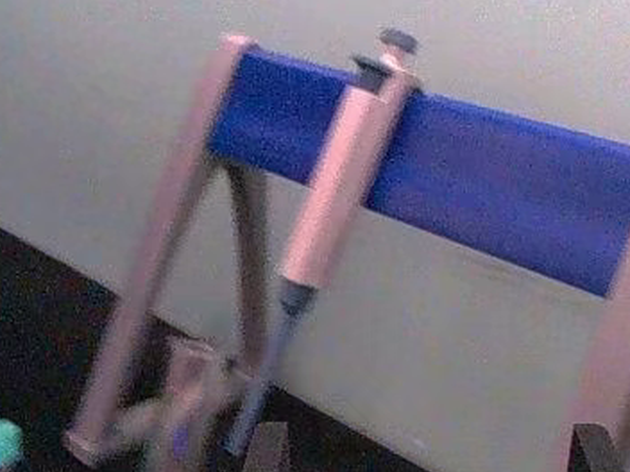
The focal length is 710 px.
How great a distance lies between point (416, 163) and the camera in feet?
1.155

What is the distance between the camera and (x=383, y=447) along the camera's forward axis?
51.8 centimetres

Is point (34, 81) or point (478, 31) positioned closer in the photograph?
point (478, 31)

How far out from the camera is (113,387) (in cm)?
44.6

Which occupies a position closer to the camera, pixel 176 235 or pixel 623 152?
pixel 623 152

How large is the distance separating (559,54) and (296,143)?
170mm

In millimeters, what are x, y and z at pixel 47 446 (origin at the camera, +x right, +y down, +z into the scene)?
(-165, 131, 462)

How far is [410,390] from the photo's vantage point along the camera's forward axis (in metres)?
0.508

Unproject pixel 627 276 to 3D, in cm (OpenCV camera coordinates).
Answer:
(13.1, 1.7, 28.2)

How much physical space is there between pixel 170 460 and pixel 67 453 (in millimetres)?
265

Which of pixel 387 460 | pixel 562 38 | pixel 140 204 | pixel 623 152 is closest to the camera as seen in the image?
pixel 623 152

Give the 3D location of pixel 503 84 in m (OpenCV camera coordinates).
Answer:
(0.121, -0.097, 0.439)

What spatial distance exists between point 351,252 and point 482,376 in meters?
0.132

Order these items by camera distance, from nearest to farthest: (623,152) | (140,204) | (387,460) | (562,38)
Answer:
1. (623,152)
2. (562,38)
3. (387,460)
4. (140,204)

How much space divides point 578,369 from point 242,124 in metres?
0.257

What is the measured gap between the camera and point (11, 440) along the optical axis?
267mm

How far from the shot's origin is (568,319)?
1.417 ft

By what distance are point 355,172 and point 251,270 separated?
19.8 centimetres

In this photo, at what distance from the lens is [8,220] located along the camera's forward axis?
0.803 metres

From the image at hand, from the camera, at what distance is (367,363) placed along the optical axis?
52.8cm

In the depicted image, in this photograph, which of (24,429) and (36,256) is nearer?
(24,429)

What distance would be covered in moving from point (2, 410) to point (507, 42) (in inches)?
16.00

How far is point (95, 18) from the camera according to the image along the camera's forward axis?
679 mm
